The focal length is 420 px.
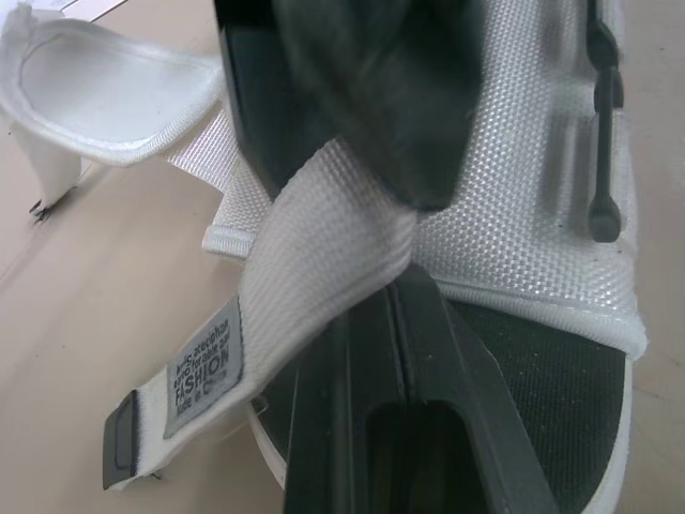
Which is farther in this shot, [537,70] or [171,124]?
[171,124]

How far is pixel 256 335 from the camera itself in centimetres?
6.8

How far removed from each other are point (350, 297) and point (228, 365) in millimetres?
30

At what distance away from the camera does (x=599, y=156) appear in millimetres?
90

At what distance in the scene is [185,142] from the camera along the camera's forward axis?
136mm

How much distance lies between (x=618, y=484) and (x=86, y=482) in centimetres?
14.1

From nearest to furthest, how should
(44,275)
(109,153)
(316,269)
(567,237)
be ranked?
(316,269) → (567,237) → (109,153) → (44,275)

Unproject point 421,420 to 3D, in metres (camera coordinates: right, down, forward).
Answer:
(0.010, 0.022, 0.056)

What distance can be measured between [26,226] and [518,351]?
259 millimetres

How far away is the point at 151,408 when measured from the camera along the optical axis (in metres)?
0.107

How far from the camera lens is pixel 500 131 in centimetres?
9.7

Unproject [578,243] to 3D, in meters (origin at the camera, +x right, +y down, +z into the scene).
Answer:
(0.049, -0.003, 0.088)

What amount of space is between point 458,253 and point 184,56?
11.6 cm

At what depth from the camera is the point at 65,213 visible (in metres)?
0.228

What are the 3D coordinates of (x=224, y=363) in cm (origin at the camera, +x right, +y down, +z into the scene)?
(-2.2, 2.0, 7.8)

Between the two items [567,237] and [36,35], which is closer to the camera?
[567,237]

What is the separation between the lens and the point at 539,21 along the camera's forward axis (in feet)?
0.352

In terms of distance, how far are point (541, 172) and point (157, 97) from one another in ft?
0.391

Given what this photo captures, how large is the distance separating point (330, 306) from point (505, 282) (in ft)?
0.145

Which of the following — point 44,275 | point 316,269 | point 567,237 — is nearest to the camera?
point 316,269

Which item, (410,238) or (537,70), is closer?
(410,238)

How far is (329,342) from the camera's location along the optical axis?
6.1cm

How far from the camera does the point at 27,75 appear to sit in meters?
0.134
